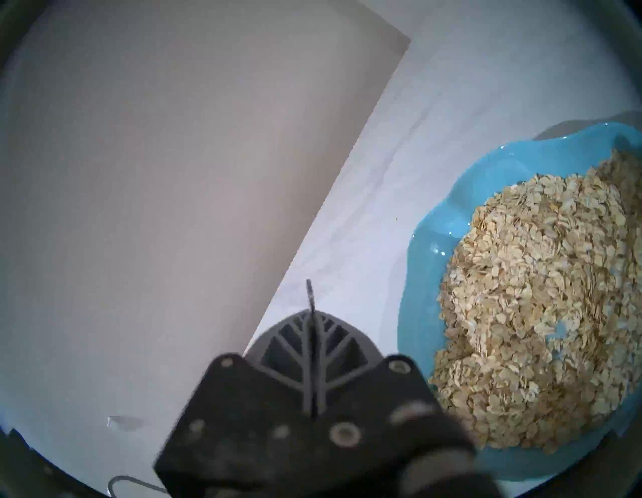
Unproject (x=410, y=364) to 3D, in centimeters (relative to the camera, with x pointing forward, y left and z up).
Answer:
(7.5, -3.0, -3.8)

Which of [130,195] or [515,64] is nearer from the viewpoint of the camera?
[515,64]

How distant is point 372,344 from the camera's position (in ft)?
0.297

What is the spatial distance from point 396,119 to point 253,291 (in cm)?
77.2

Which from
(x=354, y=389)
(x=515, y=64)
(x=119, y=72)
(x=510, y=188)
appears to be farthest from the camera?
(x=119, y=72)

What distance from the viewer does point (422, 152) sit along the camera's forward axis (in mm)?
400

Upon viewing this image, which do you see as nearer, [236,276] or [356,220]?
[356,220]

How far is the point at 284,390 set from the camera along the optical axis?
66 millimetres

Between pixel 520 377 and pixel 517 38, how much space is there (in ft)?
1.514

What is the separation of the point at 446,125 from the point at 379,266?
9.99 inches

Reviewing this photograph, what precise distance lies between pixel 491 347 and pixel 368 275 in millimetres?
237

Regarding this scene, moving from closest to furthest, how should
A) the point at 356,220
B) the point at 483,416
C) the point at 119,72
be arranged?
the point at 483,416 < the point at 356,220 < the point at 119,72

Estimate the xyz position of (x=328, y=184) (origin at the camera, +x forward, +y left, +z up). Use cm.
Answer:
(95.4, -4.4, 24.2)

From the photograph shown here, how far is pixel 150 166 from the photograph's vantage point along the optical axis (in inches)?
30.69

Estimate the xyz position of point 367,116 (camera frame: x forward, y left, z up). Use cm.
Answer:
(93.8, -20.0, 51.7)

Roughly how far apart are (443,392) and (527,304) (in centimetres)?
8.5

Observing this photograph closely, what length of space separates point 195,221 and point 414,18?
1.166m

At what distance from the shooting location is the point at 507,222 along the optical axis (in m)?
0.184

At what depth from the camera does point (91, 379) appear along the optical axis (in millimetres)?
847

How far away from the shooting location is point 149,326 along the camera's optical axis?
2.890 ft

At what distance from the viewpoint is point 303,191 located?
936 mm

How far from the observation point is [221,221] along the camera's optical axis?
0.881 m

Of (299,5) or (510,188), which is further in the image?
(299,5)
